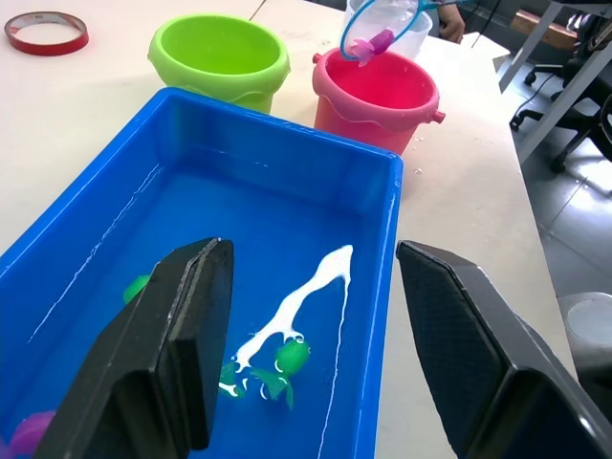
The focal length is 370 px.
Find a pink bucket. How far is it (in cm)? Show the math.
Position in the image: (396, 85)
Endpoints: (313, 77), (442, 118)
Span in the image = sqrt((442 - 313)**2 + (118 - 77)**2) = 135 px
Physical span ~ 12.4 cm
Depth = focal length * physical span / span in the image = 370 * 12.4 / 135 = 34.0 cm
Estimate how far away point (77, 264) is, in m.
0.22
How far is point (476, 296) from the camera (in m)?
0.07
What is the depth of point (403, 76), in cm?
36.0
